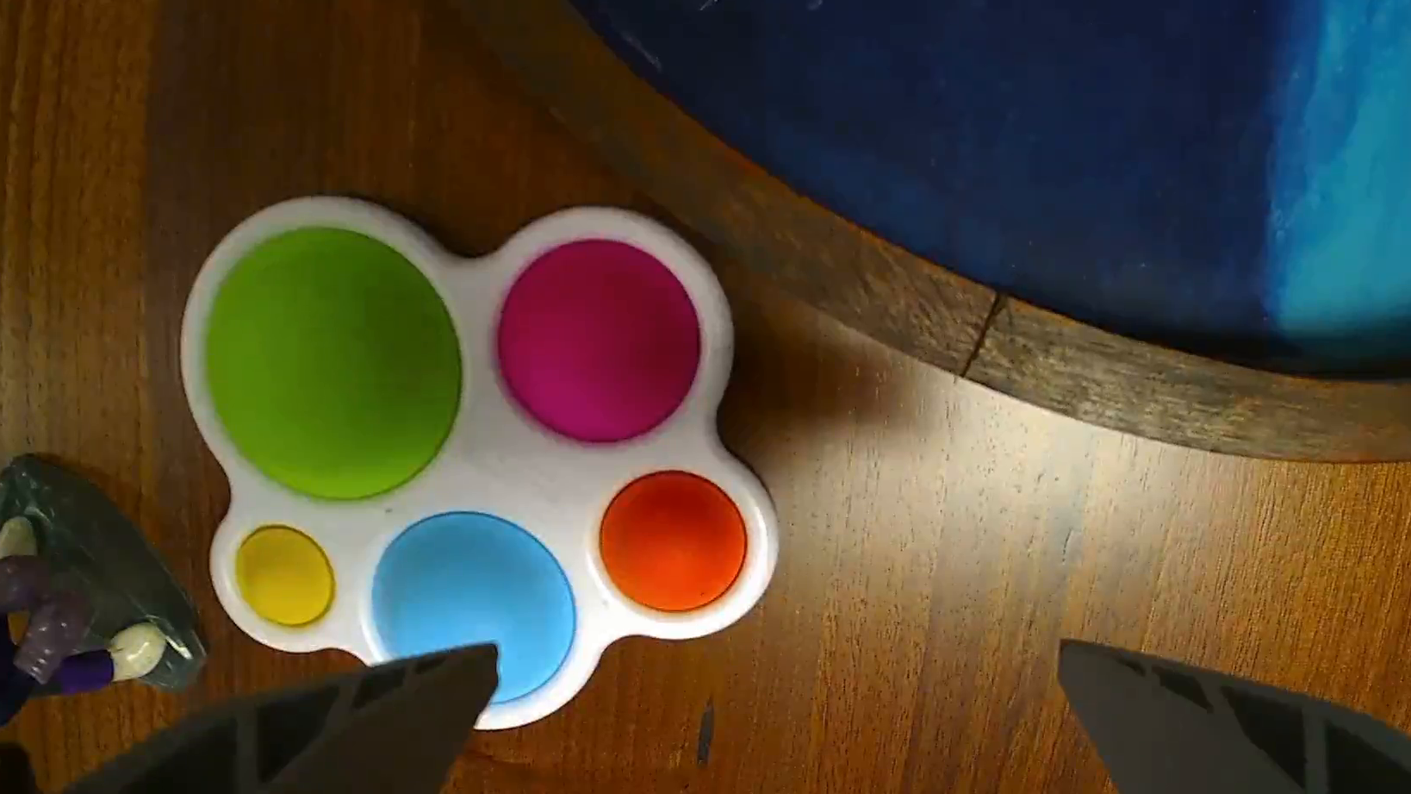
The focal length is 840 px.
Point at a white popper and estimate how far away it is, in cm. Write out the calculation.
Location: (474, 459)
Edge pixels: (451, 253), (520, 727)
Apparent size = sqrt((520 - 451)^2 + (727 - 253)^2) = 479 px
Real size ≈ 11.0 cm
Distance from the camera = focal length * real size / apparent size = 840 * 11.0 / 479 = 19.3 cm
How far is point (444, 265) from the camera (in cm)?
17.5
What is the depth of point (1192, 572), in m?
0.198
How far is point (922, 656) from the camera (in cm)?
20.1
